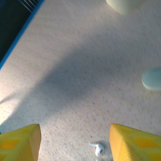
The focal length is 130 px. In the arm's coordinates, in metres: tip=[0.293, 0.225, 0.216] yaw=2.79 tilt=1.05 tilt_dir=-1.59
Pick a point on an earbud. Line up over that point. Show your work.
Earbud: at (98, 147)
Going straight down, the gripper lands at: (128, 144)
Error right in the image ≈ -0.055 m
Error up in the image ≈ -0.005 m
Image right, in the arm's axes = (cos(yaw), sin(yaw)) = (cos(2.79), sin(2.79)) = (-0.939, 0.344)
Image up, in the arm's axes = (-sin(yaw), cos(yaw)) = (-0.344, -0.939)
Move = error right * image right + error up * image up = -0.055 * (-0.939, 0.344) + (-0.005) * (-0.344, -0.939) = (0.053, -0.014) m
Goal = tip + move = (0.293, 0.225) + (0.053, -0.014) = (0.346, 0.211) m
Distance to move = sqrt(0.053^2 + (-0.014)^2) = 0.055 m
Lined up already (within 0.02 m)? 0.055 >= 0.02, so no
